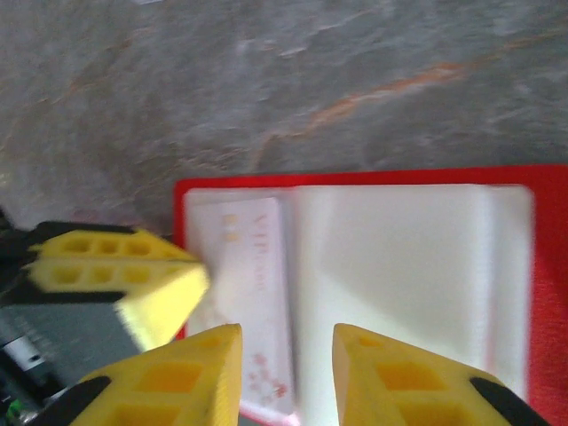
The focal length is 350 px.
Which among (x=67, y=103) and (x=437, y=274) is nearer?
(x=437, y=274)

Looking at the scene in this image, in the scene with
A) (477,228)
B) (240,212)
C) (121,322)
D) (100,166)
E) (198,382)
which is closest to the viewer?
(198,382)

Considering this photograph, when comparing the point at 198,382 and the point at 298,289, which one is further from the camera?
the point at 298,289

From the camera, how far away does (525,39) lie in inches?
3.72

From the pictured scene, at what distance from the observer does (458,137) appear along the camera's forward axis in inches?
4.15

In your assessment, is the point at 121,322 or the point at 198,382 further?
the point at 121,322

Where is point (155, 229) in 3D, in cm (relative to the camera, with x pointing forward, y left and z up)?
(19.0, 7.2, -1.1)

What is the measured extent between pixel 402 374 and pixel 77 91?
0.251 m

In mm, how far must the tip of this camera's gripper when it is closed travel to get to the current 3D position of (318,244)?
42

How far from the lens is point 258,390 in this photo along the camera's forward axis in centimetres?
14.2

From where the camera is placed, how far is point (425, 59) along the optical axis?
0.357 ft

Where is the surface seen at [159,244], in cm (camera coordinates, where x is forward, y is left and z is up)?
(15.6, 5.8, -1.5)

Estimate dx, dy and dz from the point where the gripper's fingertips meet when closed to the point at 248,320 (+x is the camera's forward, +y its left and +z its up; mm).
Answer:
(53, 17, -11)

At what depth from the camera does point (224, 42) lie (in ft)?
0.506

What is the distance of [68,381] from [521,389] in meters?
0.152

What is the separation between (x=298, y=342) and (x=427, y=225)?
0.066 metres

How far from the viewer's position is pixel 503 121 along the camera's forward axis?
9.9 cm

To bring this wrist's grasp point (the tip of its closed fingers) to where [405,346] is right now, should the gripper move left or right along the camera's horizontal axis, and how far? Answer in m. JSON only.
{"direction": "right", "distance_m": 0.025}

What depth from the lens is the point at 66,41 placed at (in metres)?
0.230

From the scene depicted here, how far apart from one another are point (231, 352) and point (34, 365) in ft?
0.332

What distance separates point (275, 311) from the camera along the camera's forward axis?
137 mm

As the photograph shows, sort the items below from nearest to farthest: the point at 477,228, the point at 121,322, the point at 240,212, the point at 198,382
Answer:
the point at 198,382 < the point at 477,228 < the point at 121,322 < the point at 240,212

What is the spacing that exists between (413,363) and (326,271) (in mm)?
57

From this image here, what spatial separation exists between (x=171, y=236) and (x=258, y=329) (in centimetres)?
7.3

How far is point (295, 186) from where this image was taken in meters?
0.136

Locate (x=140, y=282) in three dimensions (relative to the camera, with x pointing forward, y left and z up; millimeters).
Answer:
(139, 59, -29)

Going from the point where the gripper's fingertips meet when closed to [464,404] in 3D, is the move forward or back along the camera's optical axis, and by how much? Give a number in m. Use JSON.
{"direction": "back", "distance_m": 0.037}
